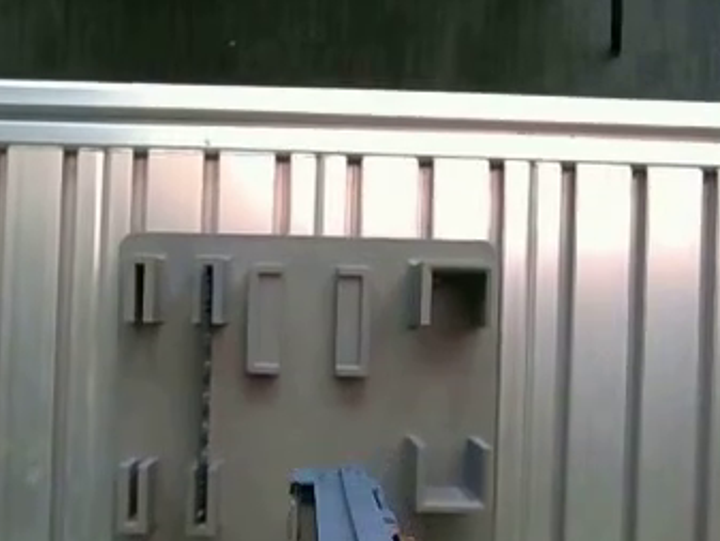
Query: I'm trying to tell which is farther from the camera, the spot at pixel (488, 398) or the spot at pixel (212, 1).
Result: The spot at pixel (212, 1).
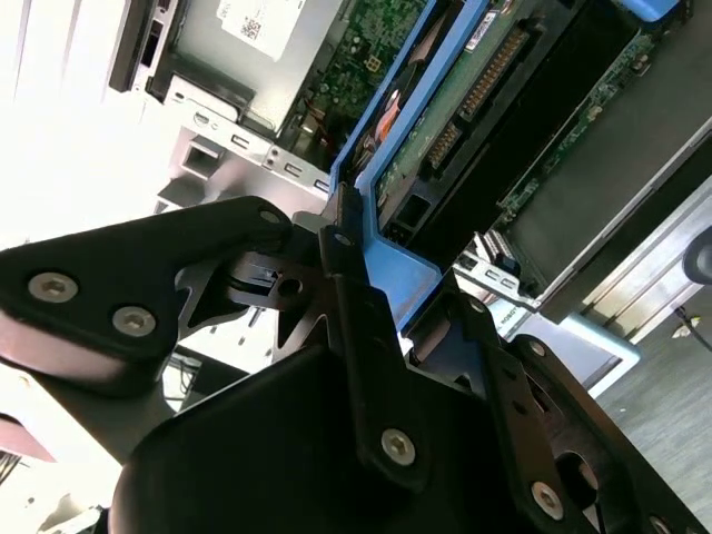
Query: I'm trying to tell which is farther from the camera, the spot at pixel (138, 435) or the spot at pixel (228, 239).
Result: The spot at pixel (228, 239).
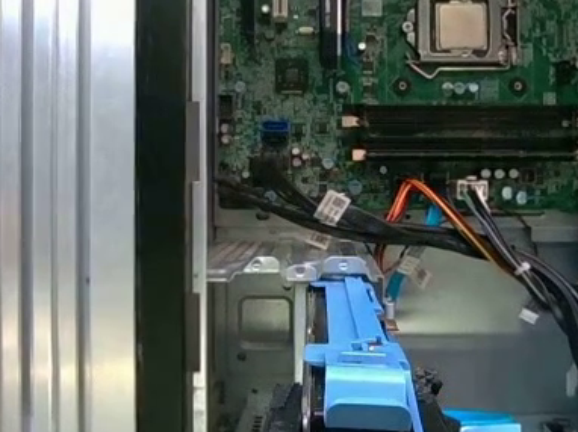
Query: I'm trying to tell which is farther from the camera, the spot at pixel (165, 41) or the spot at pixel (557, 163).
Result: The spot at pixel (557, 163).
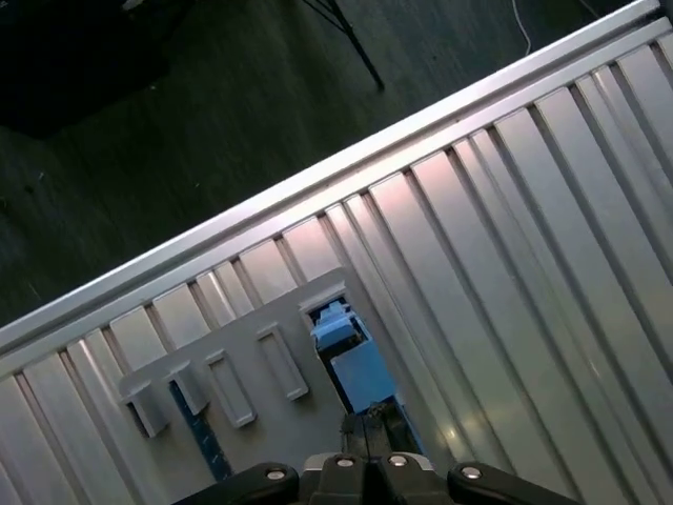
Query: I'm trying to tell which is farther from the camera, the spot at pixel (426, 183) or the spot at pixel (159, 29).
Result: The spot at pixel (159, 29).
